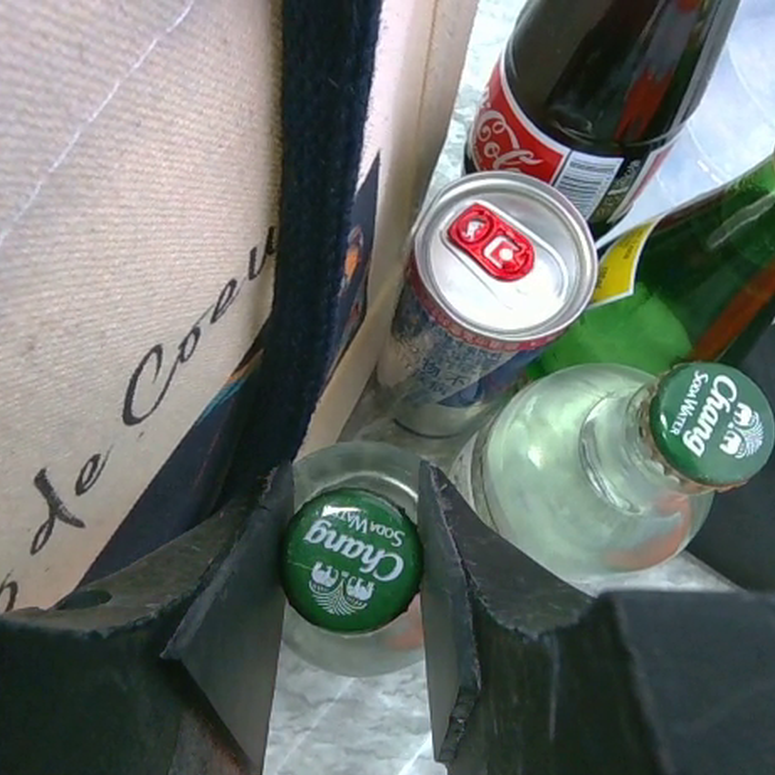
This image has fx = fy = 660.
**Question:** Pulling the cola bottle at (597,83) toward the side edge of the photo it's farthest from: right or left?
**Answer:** Left.

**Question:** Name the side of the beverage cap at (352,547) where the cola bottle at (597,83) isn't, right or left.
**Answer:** Left.

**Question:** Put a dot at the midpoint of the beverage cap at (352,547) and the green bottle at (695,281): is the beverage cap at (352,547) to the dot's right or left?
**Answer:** Left.

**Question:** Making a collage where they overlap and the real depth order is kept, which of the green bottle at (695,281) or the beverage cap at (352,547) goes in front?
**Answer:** The beverage cap.

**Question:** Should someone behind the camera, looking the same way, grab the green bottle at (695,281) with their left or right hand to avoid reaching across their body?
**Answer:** Right.

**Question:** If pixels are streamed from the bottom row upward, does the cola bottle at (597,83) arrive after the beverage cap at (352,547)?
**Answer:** Yes.

